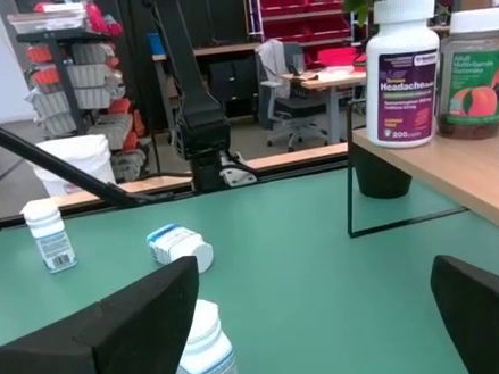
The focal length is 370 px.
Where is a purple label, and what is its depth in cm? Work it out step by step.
Location: (407, 69)
Edge pixels: (406, 141), (408, 54)
Apparent size = √((408 − 406)² + (141 − 54)²) = 87 px
Real size ≈ 7.7 cm
Depth = focal length × real size ÷ apparent size = 370 × 7.7 ÷ 87 = 32.7 cm
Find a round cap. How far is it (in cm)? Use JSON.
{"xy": [205, 322], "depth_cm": 25.5}
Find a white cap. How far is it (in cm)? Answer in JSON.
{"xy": [490, 18], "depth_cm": 31.9}
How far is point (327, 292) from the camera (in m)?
0.398
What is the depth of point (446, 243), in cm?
46.0
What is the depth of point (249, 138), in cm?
353.3
